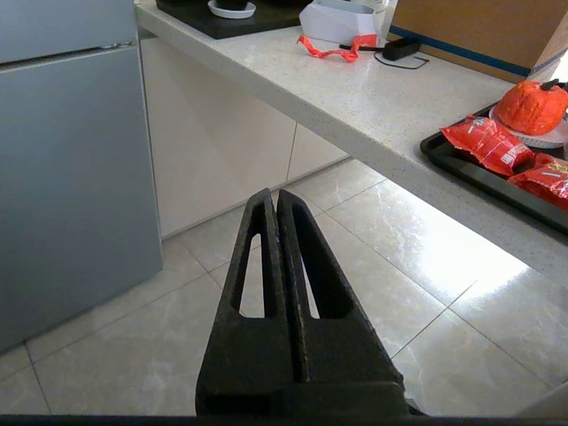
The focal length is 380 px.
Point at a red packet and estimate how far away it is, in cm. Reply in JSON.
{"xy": [489, 145], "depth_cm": 41.2}
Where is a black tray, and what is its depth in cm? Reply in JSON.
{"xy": [483, 174], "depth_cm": 38.5}
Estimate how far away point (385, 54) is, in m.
0.669
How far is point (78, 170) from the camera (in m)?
0.893
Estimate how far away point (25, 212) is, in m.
0.861
